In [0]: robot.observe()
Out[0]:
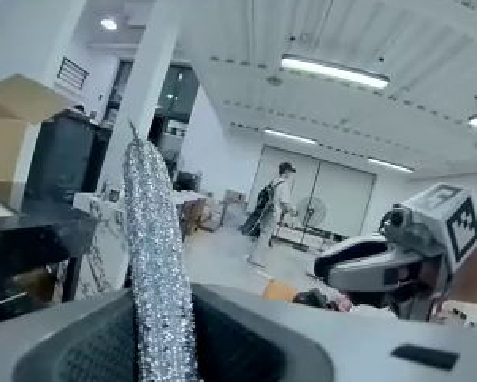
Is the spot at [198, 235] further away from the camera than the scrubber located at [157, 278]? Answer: yes
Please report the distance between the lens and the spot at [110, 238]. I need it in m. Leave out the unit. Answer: 1.2
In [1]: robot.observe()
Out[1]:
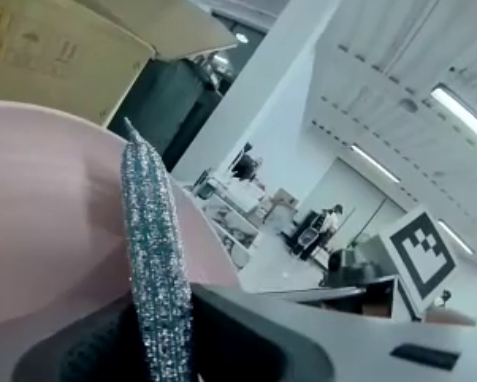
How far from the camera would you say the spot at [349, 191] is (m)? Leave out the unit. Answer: 5.6
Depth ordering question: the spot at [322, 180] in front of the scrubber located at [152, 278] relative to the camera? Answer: no
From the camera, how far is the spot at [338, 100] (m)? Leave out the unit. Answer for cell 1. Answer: 4.0
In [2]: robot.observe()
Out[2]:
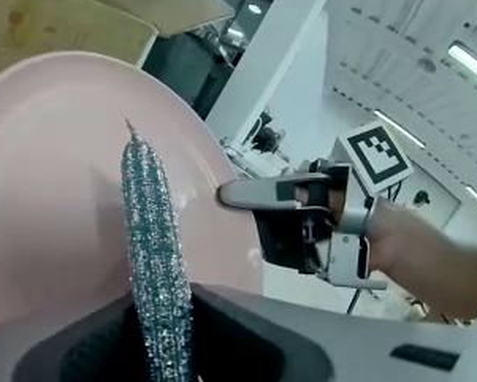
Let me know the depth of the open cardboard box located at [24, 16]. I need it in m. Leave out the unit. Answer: 0.2
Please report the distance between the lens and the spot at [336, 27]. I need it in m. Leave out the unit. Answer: 2.9
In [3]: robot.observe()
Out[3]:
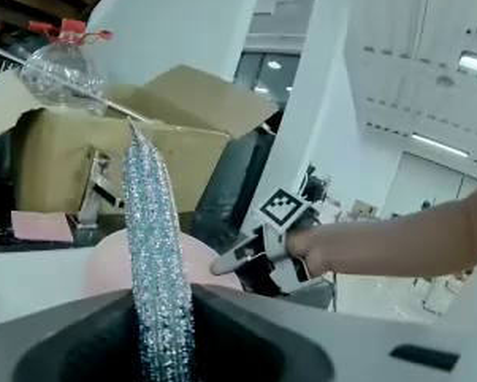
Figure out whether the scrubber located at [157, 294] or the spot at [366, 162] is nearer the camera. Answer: scrubber located at [157, 294]
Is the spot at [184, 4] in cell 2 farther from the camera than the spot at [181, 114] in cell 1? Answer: no
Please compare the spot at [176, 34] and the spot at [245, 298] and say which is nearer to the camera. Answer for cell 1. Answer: spot at [245, 298]
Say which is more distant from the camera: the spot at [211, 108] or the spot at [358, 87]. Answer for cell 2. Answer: spot at [358, 87]
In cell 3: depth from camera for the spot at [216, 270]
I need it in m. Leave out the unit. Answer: 0.4
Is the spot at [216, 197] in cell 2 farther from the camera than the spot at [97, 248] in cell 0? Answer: no
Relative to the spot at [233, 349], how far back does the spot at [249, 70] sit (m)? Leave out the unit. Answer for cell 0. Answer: 3.3
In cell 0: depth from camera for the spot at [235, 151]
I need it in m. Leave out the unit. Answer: 5.5
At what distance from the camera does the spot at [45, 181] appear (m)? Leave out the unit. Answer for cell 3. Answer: 0.4
